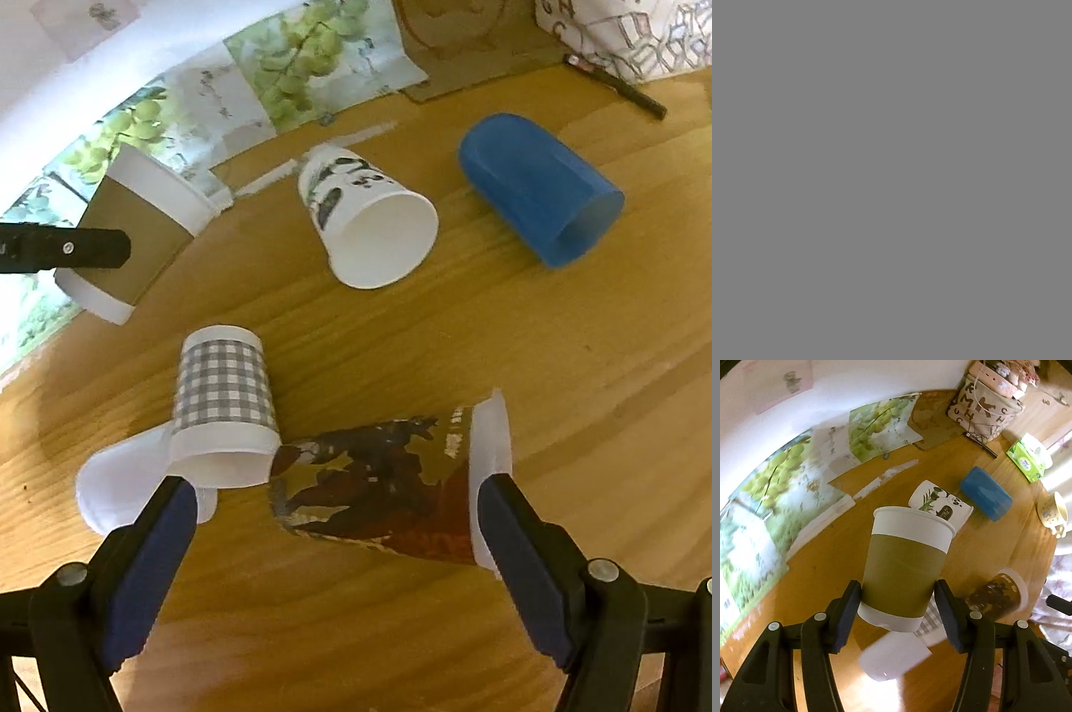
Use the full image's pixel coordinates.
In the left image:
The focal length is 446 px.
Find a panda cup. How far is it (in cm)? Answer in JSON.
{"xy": [369, 223], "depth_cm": 25.1}
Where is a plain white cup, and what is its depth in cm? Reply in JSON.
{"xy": [124, 488], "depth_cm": 24.0}
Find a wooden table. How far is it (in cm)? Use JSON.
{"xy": [657, 402], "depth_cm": 21.5}
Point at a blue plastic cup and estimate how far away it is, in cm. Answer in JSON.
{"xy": [542, 186], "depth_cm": 22.5}
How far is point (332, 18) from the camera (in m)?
0.310
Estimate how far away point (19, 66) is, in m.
0.234
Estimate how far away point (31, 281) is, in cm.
43.4
